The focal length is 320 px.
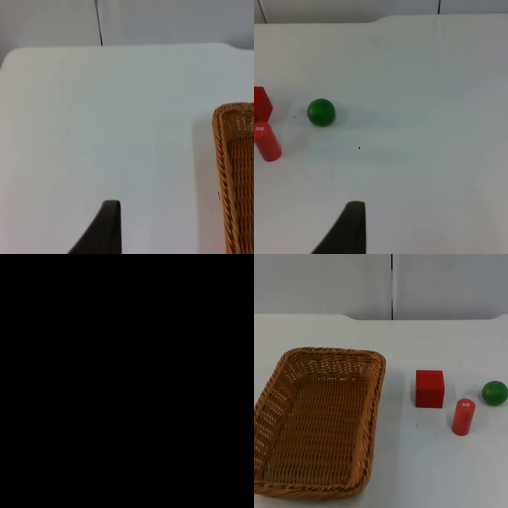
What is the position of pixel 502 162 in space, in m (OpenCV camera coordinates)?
(0.173, 0.050, 0.464)

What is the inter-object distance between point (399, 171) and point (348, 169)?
73mm

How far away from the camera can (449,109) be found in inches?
21.12

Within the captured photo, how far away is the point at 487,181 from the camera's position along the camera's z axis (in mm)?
443

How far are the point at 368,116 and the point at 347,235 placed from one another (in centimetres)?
45.0

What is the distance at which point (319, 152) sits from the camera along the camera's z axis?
486mm

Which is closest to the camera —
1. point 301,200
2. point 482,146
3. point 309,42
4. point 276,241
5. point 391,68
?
point 276,241

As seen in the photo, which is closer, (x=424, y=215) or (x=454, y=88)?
(x=424, y=215)

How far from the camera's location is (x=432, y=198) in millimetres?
428

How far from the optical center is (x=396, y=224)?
40.6 centimetres

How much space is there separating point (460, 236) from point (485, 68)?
0.337 meters

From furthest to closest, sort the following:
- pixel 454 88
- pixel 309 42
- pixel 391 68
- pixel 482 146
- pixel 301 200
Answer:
1. pixel 309 42
2. pixel 391 68
3. pixel 454 88
4. pixel 482 146
5. pixel 301 200

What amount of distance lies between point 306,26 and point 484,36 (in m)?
0.378

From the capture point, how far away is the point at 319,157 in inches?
18.91

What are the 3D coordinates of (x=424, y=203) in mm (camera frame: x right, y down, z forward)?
(58, 101, 424)

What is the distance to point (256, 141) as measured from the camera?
1.446 ft

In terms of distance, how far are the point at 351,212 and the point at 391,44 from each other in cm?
59.7

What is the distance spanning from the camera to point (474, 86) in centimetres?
57.3

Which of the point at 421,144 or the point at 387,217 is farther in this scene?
the point at 421,144

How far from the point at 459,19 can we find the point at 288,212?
54.0 cm

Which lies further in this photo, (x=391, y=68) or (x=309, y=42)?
(x=309, y=42)

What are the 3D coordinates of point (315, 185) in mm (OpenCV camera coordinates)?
(-92, 82, 448)

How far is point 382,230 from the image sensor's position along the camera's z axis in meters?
0.401
